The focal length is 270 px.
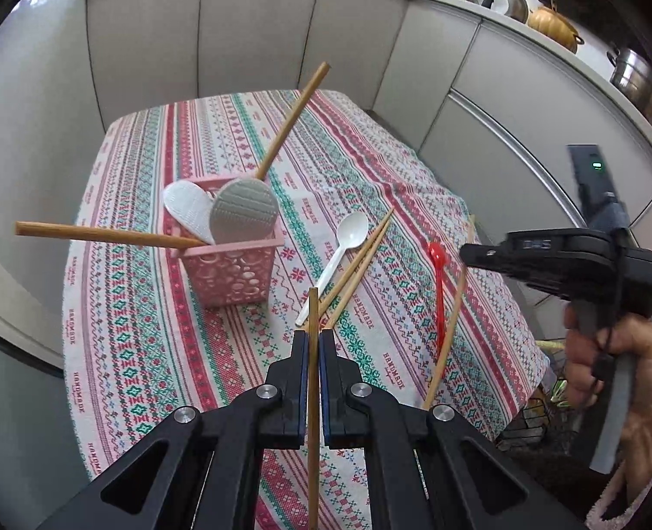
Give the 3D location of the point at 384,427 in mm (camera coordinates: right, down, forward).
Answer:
(16, 43, 60)

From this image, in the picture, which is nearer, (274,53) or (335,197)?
(335,197)

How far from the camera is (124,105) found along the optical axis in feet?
2.087

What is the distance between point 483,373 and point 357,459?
19.0 centimetres

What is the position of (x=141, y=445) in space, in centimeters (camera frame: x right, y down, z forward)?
(-4.8, 4.7, 4.5)

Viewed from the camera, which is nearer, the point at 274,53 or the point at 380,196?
the point at 380,196

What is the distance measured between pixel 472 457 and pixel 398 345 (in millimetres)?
226

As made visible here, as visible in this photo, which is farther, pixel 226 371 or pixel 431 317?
pixel 431 317

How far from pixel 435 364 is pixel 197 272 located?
0.839 ft

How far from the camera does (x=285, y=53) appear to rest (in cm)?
76.8

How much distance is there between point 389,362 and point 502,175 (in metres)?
0.764

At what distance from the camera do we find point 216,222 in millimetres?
168

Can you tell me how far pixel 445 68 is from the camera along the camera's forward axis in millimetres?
706

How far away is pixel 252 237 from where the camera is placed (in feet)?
0.606

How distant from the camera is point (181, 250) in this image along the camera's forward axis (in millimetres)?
156

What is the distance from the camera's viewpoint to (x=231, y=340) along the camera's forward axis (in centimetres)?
23.0

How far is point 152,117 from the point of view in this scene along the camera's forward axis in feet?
1.339
